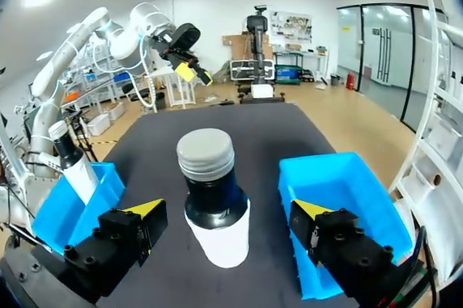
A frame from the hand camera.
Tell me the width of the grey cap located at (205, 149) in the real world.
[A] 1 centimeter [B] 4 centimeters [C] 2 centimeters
B
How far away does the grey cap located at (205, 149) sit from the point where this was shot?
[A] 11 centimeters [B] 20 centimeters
A
